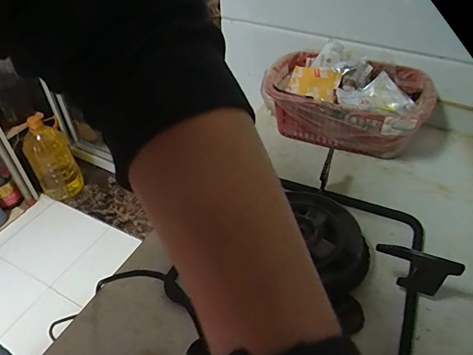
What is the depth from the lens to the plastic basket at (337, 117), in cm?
54.3
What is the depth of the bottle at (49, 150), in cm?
148.2
